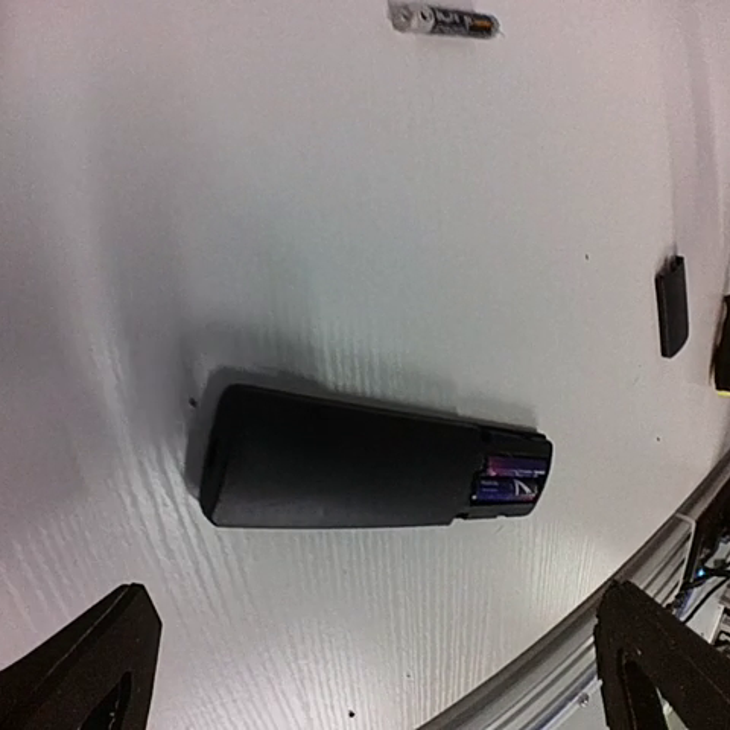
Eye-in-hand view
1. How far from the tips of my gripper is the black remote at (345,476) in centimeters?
6.1 cm from the fingertips.
